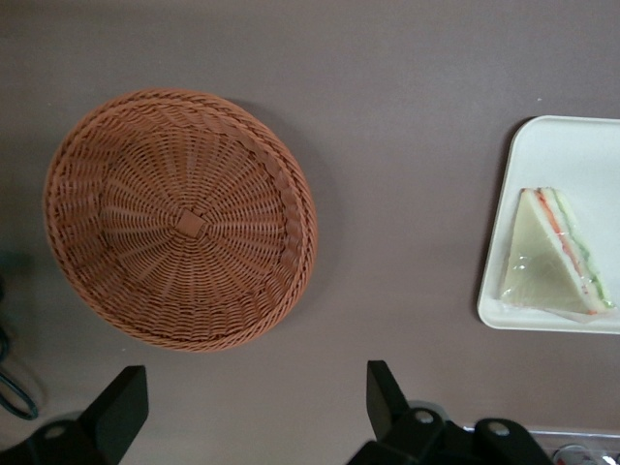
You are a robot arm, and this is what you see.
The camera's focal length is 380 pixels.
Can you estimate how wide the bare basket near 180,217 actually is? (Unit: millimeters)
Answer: 289 mm
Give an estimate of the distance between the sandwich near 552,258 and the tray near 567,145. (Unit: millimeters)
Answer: 129 mm
